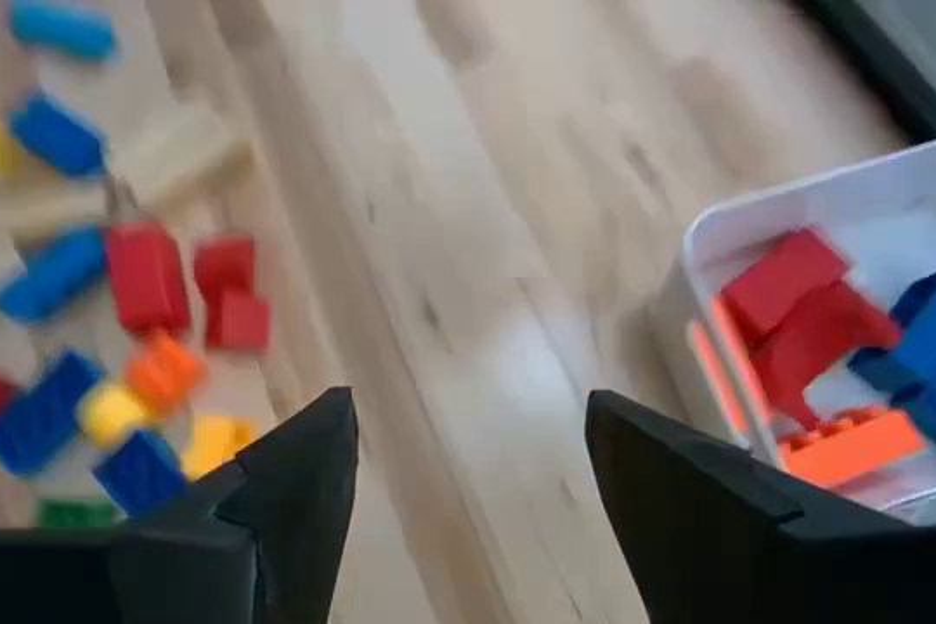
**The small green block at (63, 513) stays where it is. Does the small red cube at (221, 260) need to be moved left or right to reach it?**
left

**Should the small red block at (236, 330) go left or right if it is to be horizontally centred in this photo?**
right

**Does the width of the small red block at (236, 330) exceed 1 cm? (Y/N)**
Y

